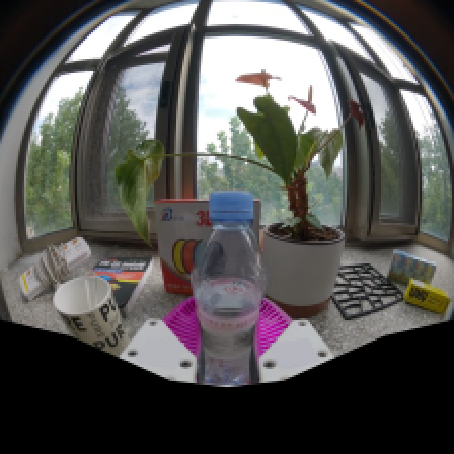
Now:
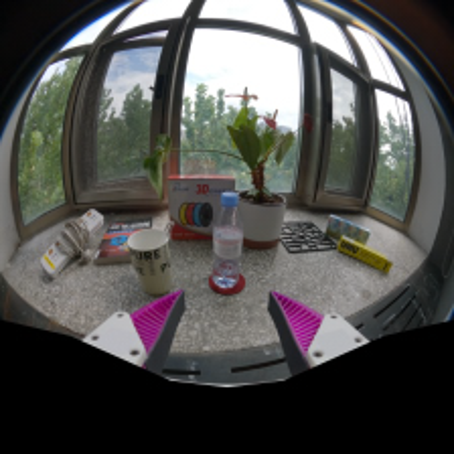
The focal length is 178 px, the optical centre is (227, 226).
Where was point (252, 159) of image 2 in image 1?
[285, 162]
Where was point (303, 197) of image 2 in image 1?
[354, 230]
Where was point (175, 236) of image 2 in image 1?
[169, 287]
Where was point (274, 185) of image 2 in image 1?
[319, 217]
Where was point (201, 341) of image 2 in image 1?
out of view
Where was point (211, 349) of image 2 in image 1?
out of view
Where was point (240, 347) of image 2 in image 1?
out of view
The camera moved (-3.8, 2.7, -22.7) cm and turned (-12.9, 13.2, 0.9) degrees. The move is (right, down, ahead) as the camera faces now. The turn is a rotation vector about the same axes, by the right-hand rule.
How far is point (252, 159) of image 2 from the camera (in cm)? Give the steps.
In image 1: (285, 162)
Lens distortion: too large to triangulate
Depth by eye: about 47.5 cm
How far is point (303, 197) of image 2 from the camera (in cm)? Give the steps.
In image 1: (354, 230)
Lens distortion: too large to triangulate
Depth by eye: about 96.6 cm
